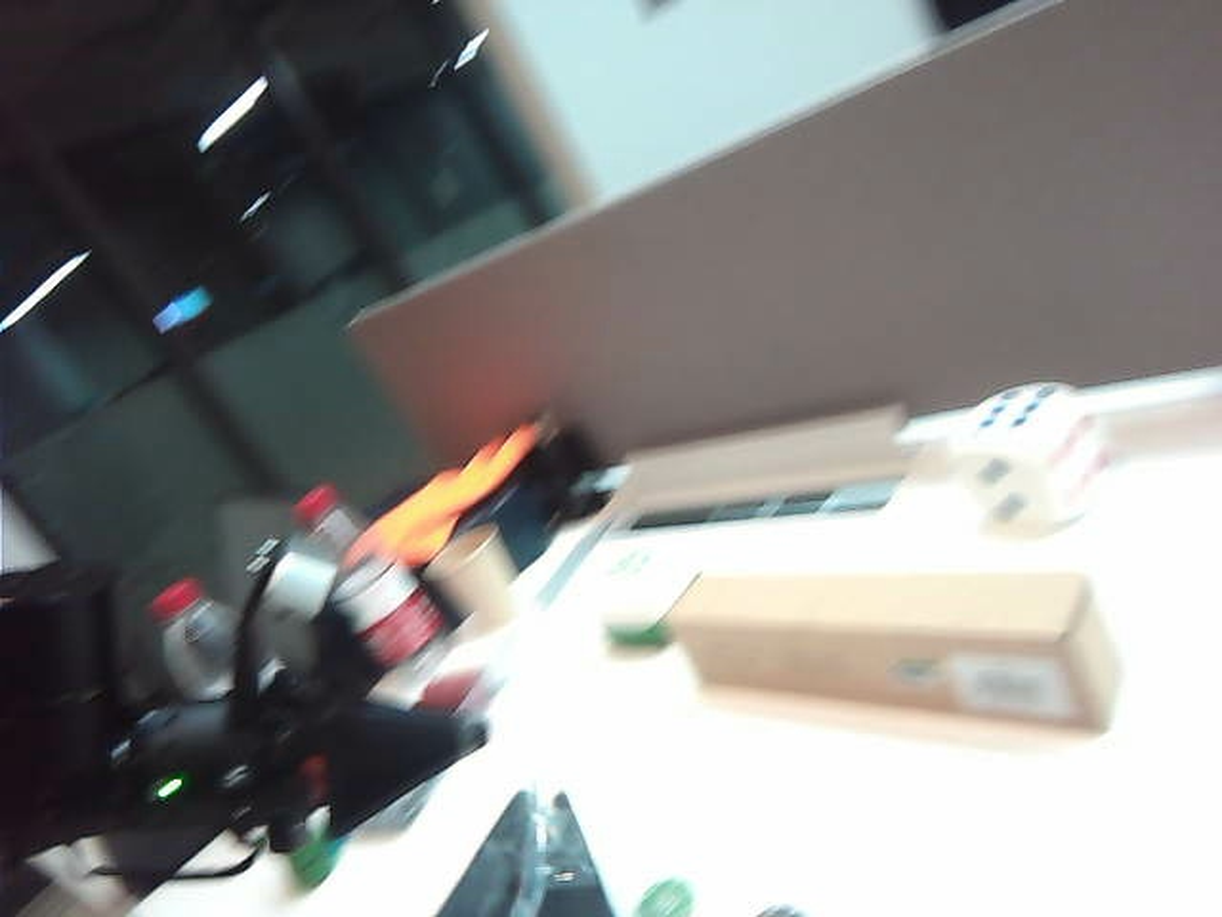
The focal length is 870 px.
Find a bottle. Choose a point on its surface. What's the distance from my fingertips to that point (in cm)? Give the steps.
Where the fingertips would meet: at (540, 794), depth ≈ 9.6 cm
Bottle: at (379, 597), depth ≈ 86.9 cm
Ahead = object depth - fingertip depth = 86.9 - 9.6 = 77.3 cm
Right of the fingertips ≈ -23.4 cm
Down from the fingertips ≈ 10.4 cm
Distance = sqrt(ahead^2 + right^2 + down^2) = sqrt(77.3^2 + (-23.4)^2 + 10.4^2) = 81.4 cm
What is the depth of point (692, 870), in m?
0.51
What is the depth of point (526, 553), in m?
1.05
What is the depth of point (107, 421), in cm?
360.7
